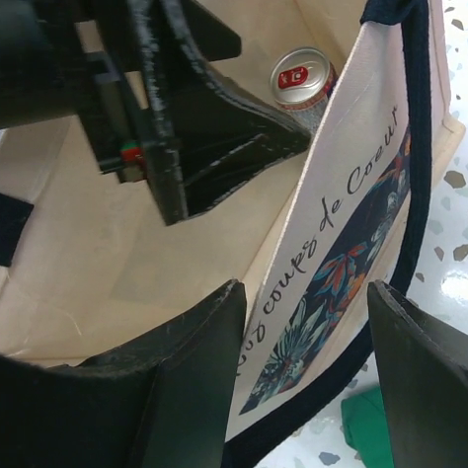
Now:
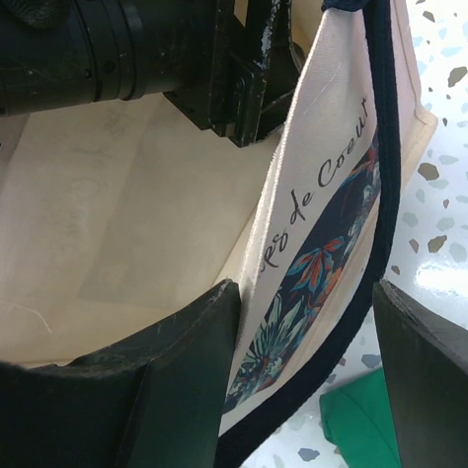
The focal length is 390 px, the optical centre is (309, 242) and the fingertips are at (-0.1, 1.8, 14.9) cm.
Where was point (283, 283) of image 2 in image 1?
[308, 288]
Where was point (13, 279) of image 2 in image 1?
[50, 280]
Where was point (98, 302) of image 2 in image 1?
[130, 301]
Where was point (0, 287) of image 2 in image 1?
[39, 288]
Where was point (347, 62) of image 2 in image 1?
[380, 73]
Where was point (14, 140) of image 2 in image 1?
[55, 149]
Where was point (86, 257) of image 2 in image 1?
[118, 259]
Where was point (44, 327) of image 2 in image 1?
[74, 327]
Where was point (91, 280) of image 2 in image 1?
[124, 280]
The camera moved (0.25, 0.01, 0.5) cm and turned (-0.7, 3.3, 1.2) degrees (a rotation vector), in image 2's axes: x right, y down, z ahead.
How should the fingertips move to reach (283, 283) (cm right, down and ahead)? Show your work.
Match in image 1: (308, 288)
Lens distortion: small
With the camera's turn undone = (308, 288) rotated by (0.7, -3.3, -1.2) degrees = (286, 283)
Parallax in x = 286 − 283 = 3 px, too small to triangulate
Depth by eye ≈ 16.0 cm
Right of the camera = (x − centre x) × depth / focal length = (283 − 309) × 16.0 / 390 = -1.1 cm
Down from the camera = (y − centre y) × depth / focal length = (283 − 242) × 16.0 / 390 = 1.7 cm
From the fingertips = (right, down, depth) − fingertips = (-1.1, 1.7, 16.0) − (-0.1, 1.8, 14.9) = (-1.0, -0.1, 1.1) cm
Between the fingers? maybe
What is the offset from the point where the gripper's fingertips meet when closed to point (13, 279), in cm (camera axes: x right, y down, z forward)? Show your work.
Match in image 1: (50, 280)
Lens distortion: small
With the camera's turn undone = (50, 280) rotated by (0.7, -3.3, -1.2) degrees = (18, 283)
Parallax in x = 18 − 13 = 5 px, too small to triangulate
Depth by eye ≈ 22.8 cm
Right of the camera ≈ -17.6 cm
Down from the camera ≈ 2.2 cm
From the fingertips = (right, down, depth) − fingertips = (-17.6, 2.2, 22.8) − (-0.1, 1.8, 14.9) = (-17.5, 0.4, 7.9) cm
Between the fingers? no
